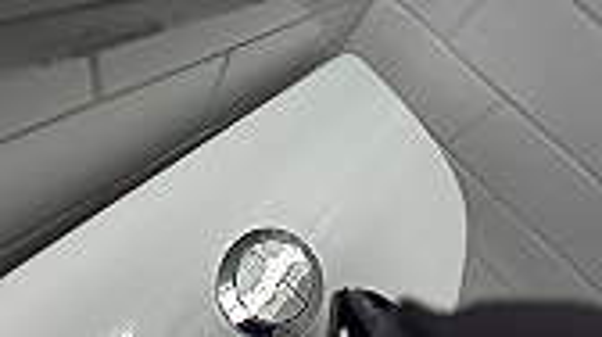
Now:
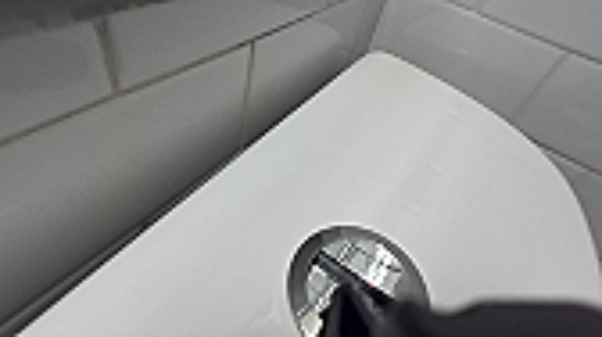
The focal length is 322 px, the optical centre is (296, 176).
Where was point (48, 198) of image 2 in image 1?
[26, 178]
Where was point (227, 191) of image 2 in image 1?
[183, 180]
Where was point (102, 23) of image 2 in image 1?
[93, 56]
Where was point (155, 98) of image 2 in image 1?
[131, 102]
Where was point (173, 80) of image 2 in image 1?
[149, 88]
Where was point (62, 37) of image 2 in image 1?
[59, 68]
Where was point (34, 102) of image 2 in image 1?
[27, 113]
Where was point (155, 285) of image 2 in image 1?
[111, 255]
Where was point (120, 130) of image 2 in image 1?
[95, 127]
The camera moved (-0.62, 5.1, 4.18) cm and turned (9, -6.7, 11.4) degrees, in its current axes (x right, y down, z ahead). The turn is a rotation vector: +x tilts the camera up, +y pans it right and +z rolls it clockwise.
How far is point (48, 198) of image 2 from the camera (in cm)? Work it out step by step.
Match in image 1: (26, 178)
Lens distortion: small
Corrected for the turn = (26, 178) rotated by (-9, 6.7, -11.4) degrees = (89, 273)
Shift in y = 273 − 198 = 75 px
Pixels from centre = 273 − 176 = 97 px
Depth = (focal length × move down − pixels from centre × move ahead) ÷ shift = (322 × 5.1 − 97 × 4.18) ÷ 75 = (1642.2 − 405.46) ÷ 75 = 1236.74 ÷ 75 = 16.5 cm
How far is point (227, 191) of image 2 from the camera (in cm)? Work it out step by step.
Match in image 1: (183, 180)
Lens distortion: small
Corrected for the turn = (183, 180) rotated by (-9, 6.7, -11.4) degrees = (230, 248)
Shift in y = 248 − 191 = 57 px
Pixels from centre = 248 − 176 = 72 px
Depth = (focal length × move down − pixels from centre × move ahead) ÷ shift = (322 × 5.1 − 72 × 4.18) ÷ 57 = (1642.2 − 300.96) ÷ 57 = 1341.24 ÷ 57 = 23.5 cm
